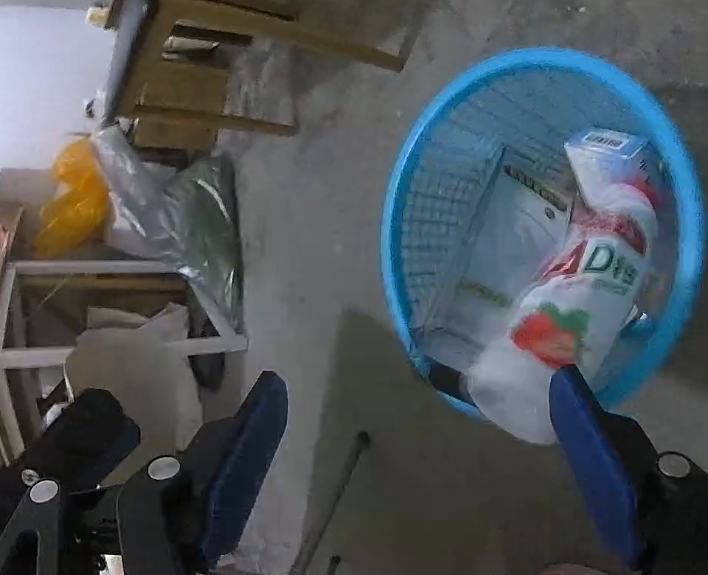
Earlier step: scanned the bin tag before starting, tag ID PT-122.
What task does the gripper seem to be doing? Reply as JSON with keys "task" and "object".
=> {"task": "putting an item into or taking it out of a basket", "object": "white bottle with red and green print"}
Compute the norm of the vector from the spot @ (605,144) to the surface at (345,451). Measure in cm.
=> approximately 72.7 cm
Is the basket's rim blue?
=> Yes, the rim is blue.
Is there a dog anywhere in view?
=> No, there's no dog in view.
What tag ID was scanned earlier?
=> PT-122
